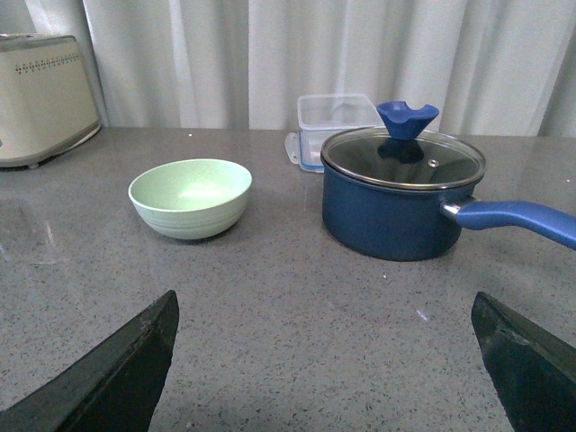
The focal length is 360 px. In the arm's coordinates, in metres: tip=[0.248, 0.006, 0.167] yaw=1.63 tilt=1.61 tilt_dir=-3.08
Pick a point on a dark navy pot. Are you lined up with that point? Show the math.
Dark navy pot: at (400, 193)
Spot straight below the gripper: below the picture
Error right in the picture ≈ 0.090 m
Error up in the picture ≈ 0.217 m
Picture right, in the arm's axes = (cos(yaw), sin(yaw)) = (cos(1.63), sin(1.63)) = (-0.059, 0.998)
Picture up, in the arm's axes = (-sin(yaw), cos(yaw)) = (-0.998, -0.059)
Move = error right × picture right + error up × picture up = 0.090 × (-0.059, 0.998) + 0.217 × (-0.998, -0.059) = (-0.222, 0.077) m
New position = tip + move = (0.248, 0.006) + (-0.222, 0.077) = (0.026, 0.083) m
Length of the move = √((-0.222)² + 0.077²) = 0.235 m
Lined up (within 0.02 m)? 0.235 ≥ 0.02, so no
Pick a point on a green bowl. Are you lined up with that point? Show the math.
Green bowl: at (189, 197)
Spot straight below the gripper: below the picture
Error right in the picture ≈ -0.139 m
Error up in the picture ≈ 0.340 m
Picture right, in the arm's axes = (cos(yaw), sin(yaw)) = (cos(1.63), sin(1.63)) = (-0.059, 0.998)
Picture up, in the arm's axes = (-sin(yaw), cos(yaw)) = (-0.998, -0.059)
Move = error right × picture right + error up × picture up = -0.139 × (-0.059, 0.998) + 0.340 × (-0.998, -0.059) = (-0.331, -0.159) m
New position = tip + move = (0.248, 0.006) + (-0.331, -0.159) = (-0.083, -0.153) m
Length of the move = √((-0.331)² + (-0.159)²) = 0.367 m
Lined up (within 0.02 m)? 0.367 ≥ 0.02, so no
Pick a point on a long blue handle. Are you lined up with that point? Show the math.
Long blue handle: at (517, 220)
Spot straight below the gripper: below the picture
Error right in the picture ≈ 0.166 m
Error up in the picture ≈ 0.164 m
Picture right, in the arm's axes = (cos(yaw), sin(yaw)) = (cos(1.63), sin(1.63)) = (-0.059, 0.998)
Picture up, in the arm's axes = (-sin(yaw), cos(yaw)) = (-0.998, -0.059)
Move = error right × picture right + error up × picture up = 0.166 × (-0.059, 0.998) + 0.164 × (-0.998, -0.059) = (-0.173, 0.156) m
New position = tip + move = (0.248, 0.006) + (-0.173, 0.156) = (0.075, 0.162) m
Length of the move = √((-0.173)² + 0.156²) = 0.233 m
Lined up (within 0.02 m)? 0.233 ≥ 0.02, so no
